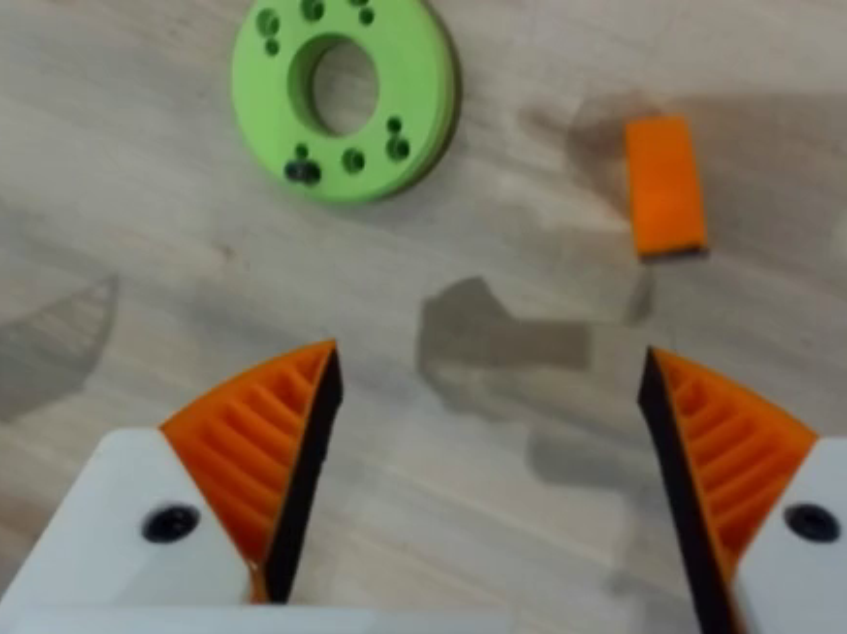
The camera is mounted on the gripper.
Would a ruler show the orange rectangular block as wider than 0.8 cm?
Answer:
Yep
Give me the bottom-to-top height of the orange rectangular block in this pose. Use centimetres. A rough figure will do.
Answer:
About 9 cm
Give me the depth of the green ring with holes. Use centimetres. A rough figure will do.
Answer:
About 27 cm
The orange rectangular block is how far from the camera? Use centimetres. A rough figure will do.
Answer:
About 21 cm
